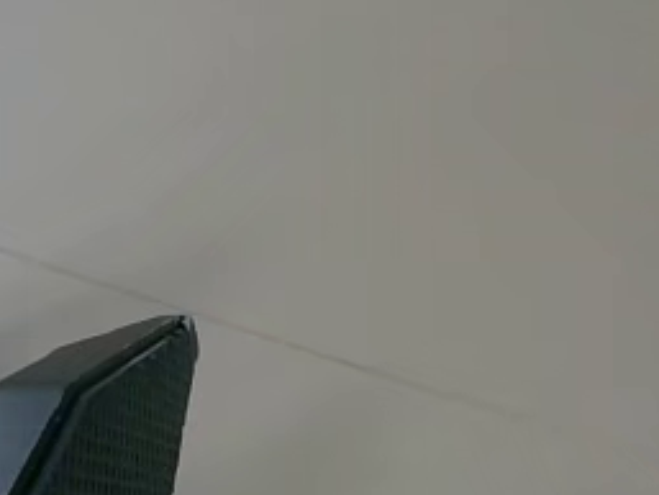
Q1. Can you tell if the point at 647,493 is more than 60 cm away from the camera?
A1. no

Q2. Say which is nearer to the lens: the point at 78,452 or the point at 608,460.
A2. the point at 78,452

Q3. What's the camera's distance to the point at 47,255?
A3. 28.5 cm

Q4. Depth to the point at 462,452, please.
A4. 25.3 cm

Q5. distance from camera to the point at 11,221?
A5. 29.2 cm

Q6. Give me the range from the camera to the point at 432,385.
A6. 26.8 cm

